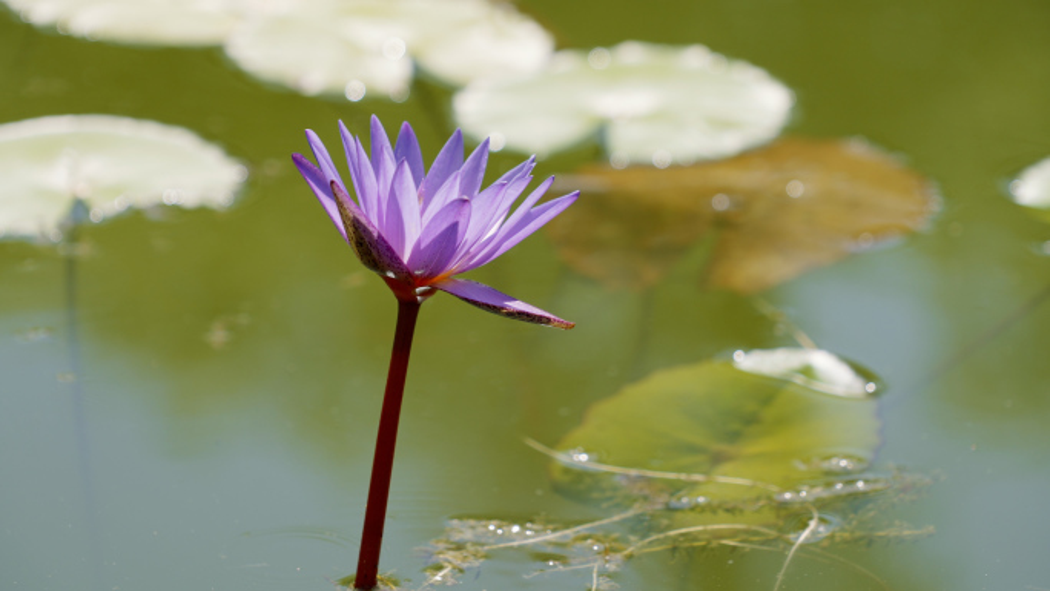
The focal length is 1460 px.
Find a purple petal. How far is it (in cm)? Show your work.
Position in the image: (499, 303)
Edge pixels: (436, 283), (571, 327)
Size in the image = √((571 - 436)² + (327 - 283)²) = 142 px
Physical size ≈ 5.1 cm
Depth = focal length × physical size / size in the image = 1460 × 5.1 / 142 = 52.4 cm
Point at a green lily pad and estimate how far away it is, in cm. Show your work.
Position in the image: (631, 103)
Edge pixels: (453, 106), (791, 103)
Size in the image = √((791 - 453)² + (106 - 103)²) = 338 px
Physical size ≈ 23.0 cm
Depth = focal length × physical size / size in the image = 1460 × 23.0 / 338 = 99.3 cm
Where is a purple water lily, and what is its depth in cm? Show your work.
Position in the image: (432, 215)
Edge pixels: (293, 157), (570, 323)
Size in the image = √((570 - 293)² + (323 - 157)²) = 323 px
Physical size ≈ 11.8 cm
Depth = focal length × physical size / size in the image = 1460 × 11.8 / 323 = 53.3 cm
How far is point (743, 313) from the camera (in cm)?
80.6
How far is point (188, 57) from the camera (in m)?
1.081
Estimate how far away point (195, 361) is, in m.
0.741
